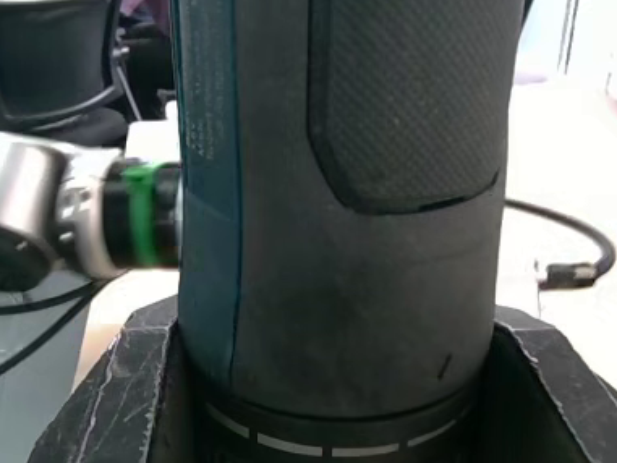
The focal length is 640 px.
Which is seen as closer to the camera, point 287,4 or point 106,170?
point 287,4

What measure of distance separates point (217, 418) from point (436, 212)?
0.04m

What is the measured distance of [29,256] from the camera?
0.28 metres

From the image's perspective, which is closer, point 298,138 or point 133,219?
point 298,138

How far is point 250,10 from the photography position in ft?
0.19

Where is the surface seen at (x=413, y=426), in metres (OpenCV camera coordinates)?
(0.012, 0.022, 0.073)

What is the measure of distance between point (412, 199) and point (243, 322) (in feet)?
0.07

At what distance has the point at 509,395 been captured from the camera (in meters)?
0.08

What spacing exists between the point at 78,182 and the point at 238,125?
0.818ft

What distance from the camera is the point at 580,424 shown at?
63mm

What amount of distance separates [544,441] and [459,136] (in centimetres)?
3.3

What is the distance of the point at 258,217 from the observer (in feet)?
0.21

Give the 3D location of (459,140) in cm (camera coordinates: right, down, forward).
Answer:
(1.5, -0.9, 6.3)

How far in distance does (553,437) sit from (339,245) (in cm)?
2.9

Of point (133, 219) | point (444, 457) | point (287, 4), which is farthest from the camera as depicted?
point (133, 219)

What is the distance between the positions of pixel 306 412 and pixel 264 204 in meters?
0.02

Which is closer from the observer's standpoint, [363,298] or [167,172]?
[363,298]

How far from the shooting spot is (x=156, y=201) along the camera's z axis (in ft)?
0.93

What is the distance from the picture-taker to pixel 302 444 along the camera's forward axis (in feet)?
0.24

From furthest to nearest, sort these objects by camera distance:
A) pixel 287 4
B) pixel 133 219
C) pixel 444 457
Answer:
pixel 133 219, pixel 444 457, pixel 287 4

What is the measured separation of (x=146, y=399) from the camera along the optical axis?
0.215 ft

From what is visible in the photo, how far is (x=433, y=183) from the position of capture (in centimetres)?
6.3

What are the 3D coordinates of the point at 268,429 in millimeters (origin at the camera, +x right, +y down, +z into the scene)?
(-5, 23, 72)
